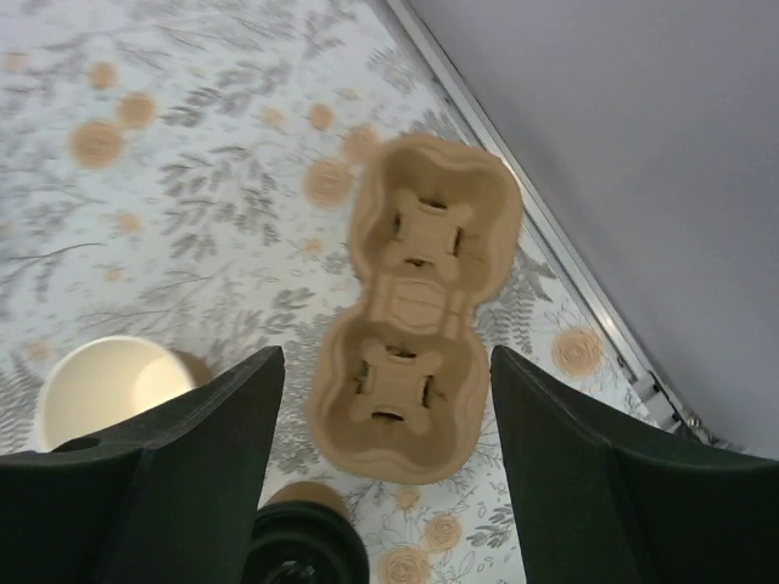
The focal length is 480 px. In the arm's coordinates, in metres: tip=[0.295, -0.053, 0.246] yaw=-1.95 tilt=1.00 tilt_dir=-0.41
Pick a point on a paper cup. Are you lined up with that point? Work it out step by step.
Paper cup: at (115, 377)
Spot straight below the gripper: (375, 357)
Offset right in the picture ≈ -0.171 m
Offset up in the picture ≈ -0.014 m
Picture right, in the arm's axes = (cos(yaw), sin(yaw)) = (cos(-1.95), sin(-1.95)) = (-0.370, -0.929)
Picture up, in the arm's axes = (-sin(yaw), cos(yaw)) = (0.929, -0.370)
Move = offset right × picture right + offset up × picture up = -0.171 × (-0.370, -0.929) + (-0.014) × (0.929, -0.370) = (0.050, 0.164) m
Goal = tip + move = (0.295, -0.053) + (0.050, 0.164) = (0.345, 0.111) m
Length of the move = √(0.050² + 0.164²) = 0.171 m
Lined up (within 0.02 m)? 0.171 ≥ 0.02, so no
